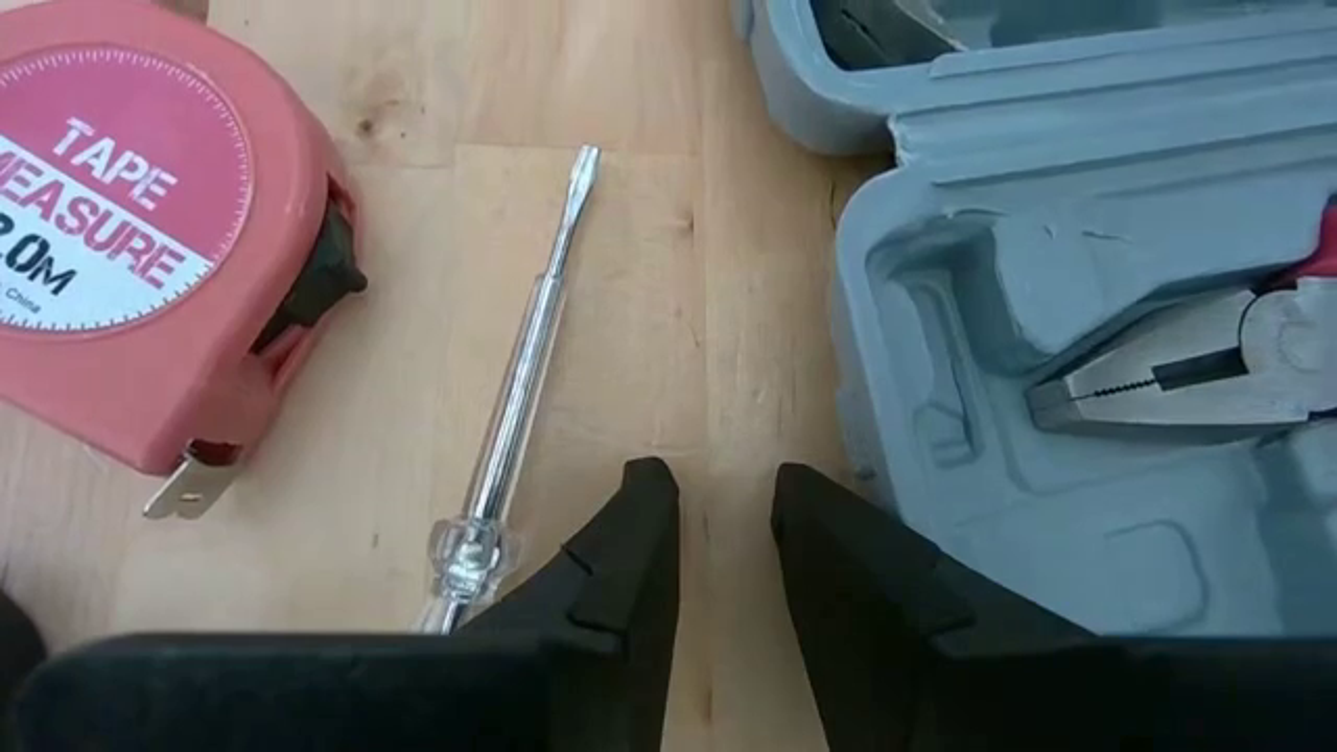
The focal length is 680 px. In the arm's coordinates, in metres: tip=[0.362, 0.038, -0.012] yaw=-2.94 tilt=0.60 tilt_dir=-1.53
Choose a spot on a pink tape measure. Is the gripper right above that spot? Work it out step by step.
Pink tape measure: at (147, 232)
Spot straight below the gripper: (736, 501)
Offset right in the image ~ -0.082 m
Offset up in the image ~ 0.033 m
Image right, in the arm's axes = (cos(yaw), sin(yaw)) = (cos(-2.94), sin(-2.94)) = (-0.980, -0.200)
Image up, in the arm's axes = (-sin(yaw), cos(yaw)) = (0.200, -0.980)
Move = offset right * image right + offset up * image up = -0.082 * (-0.980, -0.200) + 0.033 * (0.200, -0.980) = (0.087, -0.016) m
New position = tip + move = (0.362, 0.038) + (0.087, -0.016) = (0.449, 0.022) m
Length of the move = sqrt(0.087**2 + (-0.016)**2) = 0.088 m
Lined up (within 0.02 m)? 0.088 >= 0.02, so no
